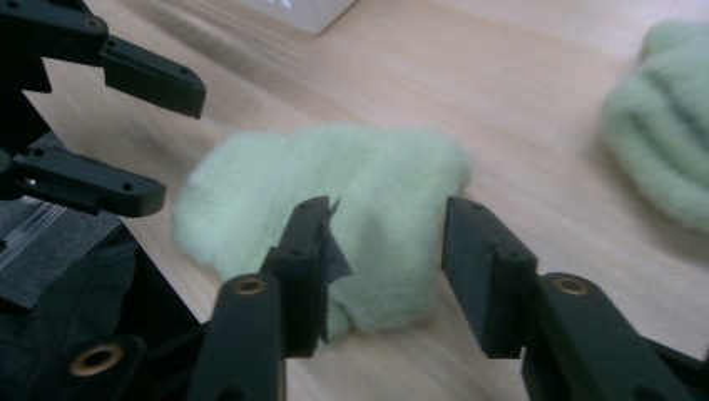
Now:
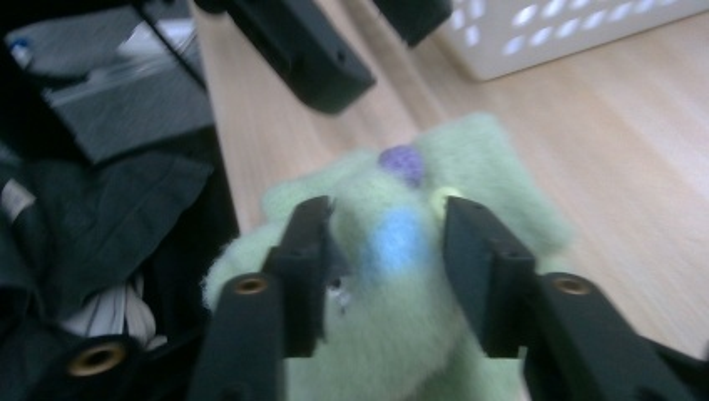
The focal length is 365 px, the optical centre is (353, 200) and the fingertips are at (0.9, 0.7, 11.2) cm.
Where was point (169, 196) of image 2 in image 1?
[105, 289]
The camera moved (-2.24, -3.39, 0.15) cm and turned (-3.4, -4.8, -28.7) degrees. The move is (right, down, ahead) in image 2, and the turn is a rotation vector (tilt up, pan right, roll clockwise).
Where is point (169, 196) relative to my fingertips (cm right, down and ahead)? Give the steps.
In image 1: (105, 289)
Lens distortion: small
With the camera's turn undone = (105, 289) rotated by (3.4, 4.8, 28.7) degrees = (141, 148)
Disparity in y = 148 - 196 = -48 px
Pixels from centre = 148 - 200 = -52 px
Depth = (focal length * move down - pixels from centre * move ahead) / disparity = (365 * (-3.39) - (-52) * 0.15) / (-48) = (-1237.35 - (-7.8)) / (-48) = -1229.55 / (-48) = 25.6 cm
Right of the camera = (x - centre x) * depth / focal length = (169 - 353) * 25.6 / 365 = -12.9 cm
Down from the camera = (y - centre y) * depth / focal length = (196 - 200) * 25.6 / 365 = -0.3 cm
Offset = (right, down, depth) - fingertips = (-12.9, -0.3, 25.6) - (0.9, 0.7, 11.2) = (-13.8, -1.0, 14.4) cm
Is that point where the fingertips would close? no
